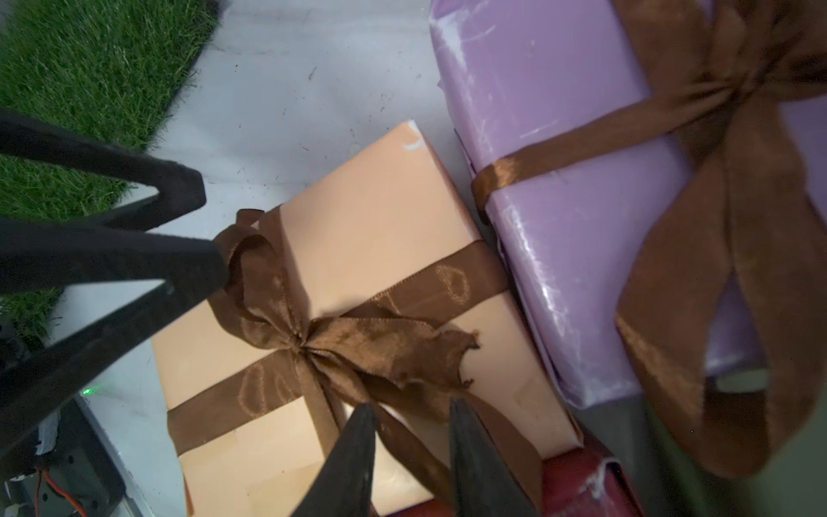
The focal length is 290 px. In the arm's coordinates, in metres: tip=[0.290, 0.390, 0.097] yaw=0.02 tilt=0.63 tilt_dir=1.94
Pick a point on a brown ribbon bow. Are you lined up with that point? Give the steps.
Brown ribbon bow: at (312, 341)
Going straight down, the gripper lands at: (416, 406)
Error right in the image ≈ -0.042 m
Error up in the image ≈ 0.020 m
Image right, in the arm's axes = (cos(yaw), sin(yaw)) = (cos(0.02), sin(0.02)) = (1.000, 0.020)
Image up, in the arm's axes = (-sin(yaw), cos(yaw)) = (-0.020, 1.000)
Move = error right × image right + error up × image up = -0.042 × (1.000, 0.020) + 0.020 × (-0.020, 1.000) = (-0.042, 0.019) m
Target = tip + move = (0.290, 0.390) + (-0.042, 0.019) = (0.248, 0.409) m
Distance to move = √((-0.042)² + 0.019²) = 0.046 m
Lined up (within 0.02 m)? 0.046 ≥ 0.02, so no
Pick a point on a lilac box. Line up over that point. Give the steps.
Lilac box: at (581, 179)
Going straight down, the gripper lands at: (416, 406)
Error right in the image ≈ 0.054 m
Error up in the image ≈ 0.070 m
Image right, in the arm's axes = (cos(yaw), sin(yaw)) = (cos(0.02), sin(0.02)) = (1.000, 0.020)
Image up, in the arm's axes = (-sin(yaw), cos(yaw)) = (-0.020, 1.000)
Move = error right × image right + error up × image up = 0.054 × (1.000, 0.020) + 0.070 × (-0.020, 1.000) = (0.053, 0.071) m
Target = tip + move = (0.290, 0.390) + (0.053, 0.071) = (0.343, 0.461) m
Distance to move = √(0.053² + 0.071²) = 0.089 m
Lined up to begin with (within 0.02 m)? 0.089 ≥ 0.02, so no
